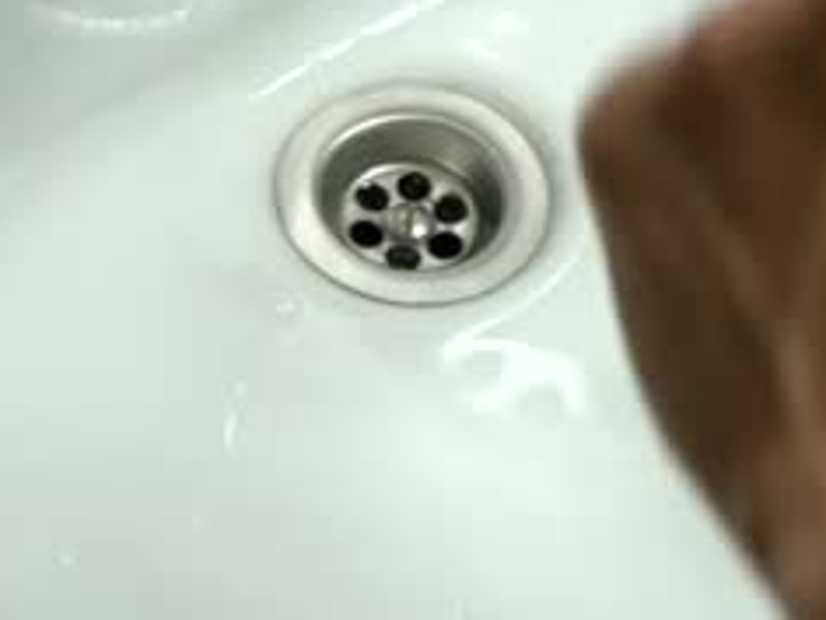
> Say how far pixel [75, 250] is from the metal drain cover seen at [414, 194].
about 8.8 cm
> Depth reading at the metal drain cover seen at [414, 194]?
about 80.3 cm
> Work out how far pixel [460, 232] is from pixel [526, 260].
about 1.9 cm
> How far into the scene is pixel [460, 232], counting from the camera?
about 79.6 cm
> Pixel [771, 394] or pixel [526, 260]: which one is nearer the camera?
pixel [771, 394]
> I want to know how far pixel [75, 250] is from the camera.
about 75.5 cm
